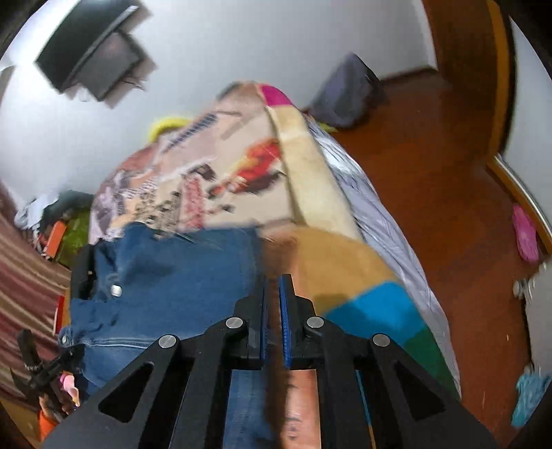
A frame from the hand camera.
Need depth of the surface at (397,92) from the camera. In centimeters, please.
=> 105.3 centimeters
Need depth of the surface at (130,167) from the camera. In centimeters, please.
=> 61.3 centimeters
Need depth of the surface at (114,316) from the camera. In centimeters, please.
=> 21.6 centimeters
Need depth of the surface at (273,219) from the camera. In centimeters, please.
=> 29.1 centimeters
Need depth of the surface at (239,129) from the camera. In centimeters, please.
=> 49.1 centimeters
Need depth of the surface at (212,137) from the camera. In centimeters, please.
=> 50.9 centimeters
